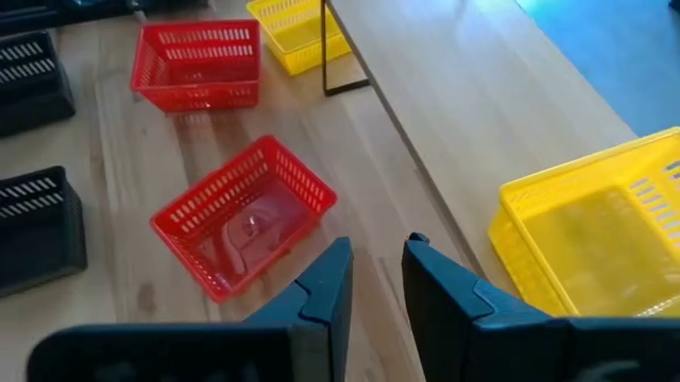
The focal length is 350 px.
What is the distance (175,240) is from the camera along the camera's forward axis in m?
0.342

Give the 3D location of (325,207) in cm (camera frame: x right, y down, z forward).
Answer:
(-2.1, 1.5, 35.2)

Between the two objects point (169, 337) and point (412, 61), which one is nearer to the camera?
point (169, 337)

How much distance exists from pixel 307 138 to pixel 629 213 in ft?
1.123

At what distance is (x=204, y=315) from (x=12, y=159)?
1.014 feet

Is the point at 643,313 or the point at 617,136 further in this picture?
the point at 617,136

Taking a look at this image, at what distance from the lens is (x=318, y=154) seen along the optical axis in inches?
17.56

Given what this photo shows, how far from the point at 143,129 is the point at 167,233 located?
184 millimetres

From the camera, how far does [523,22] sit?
0.363m

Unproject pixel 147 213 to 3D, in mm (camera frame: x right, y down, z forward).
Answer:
(-229, 25, 393)

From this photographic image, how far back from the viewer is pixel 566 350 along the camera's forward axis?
3.9cm

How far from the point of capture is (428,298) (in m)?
0.081

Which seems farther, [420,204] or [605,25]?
[605,25]

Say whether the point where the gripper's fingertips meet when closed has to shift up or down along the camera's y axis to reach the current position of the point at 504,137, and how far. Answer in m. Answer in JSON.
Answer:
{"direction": "up", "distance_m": 0.065}

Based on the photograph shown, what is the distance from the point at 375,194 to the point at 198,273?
0.715 ft

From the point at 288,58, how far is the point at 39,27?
377 millimetres

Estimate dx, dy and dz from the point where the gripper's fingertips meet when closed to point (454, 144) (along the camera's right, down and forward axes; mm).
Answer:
(78, -58, 176)

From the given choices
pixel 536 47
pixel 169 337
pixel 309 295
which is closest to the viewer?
pixel 169 337

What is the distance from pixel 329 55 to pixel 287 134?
0.138m

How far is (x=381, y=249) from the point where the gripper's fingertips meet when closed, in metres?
0.294

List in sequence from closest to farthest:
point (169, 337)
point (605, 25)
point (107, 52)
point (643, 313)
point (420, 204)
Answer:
1. point (169, 337)
2. point (643, 313)
3. point (420, 204)
4. point (107, 52)
5. point (605, 25)

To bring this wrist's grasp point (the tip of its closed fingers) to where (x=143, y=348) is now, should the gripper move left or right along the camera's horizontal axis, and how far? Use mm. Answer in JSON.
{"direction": "left", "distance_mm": 31}

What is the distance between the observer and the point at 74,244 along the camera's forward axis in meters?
0.349

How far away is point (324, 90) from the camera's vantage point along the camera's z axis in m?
0.490

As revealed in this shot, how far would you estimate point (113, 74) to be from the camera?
477 mm

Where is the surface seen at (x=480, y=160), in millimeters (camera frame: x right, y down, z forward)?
(109, -26, 280)

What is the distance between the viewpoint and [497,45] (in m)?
0.345
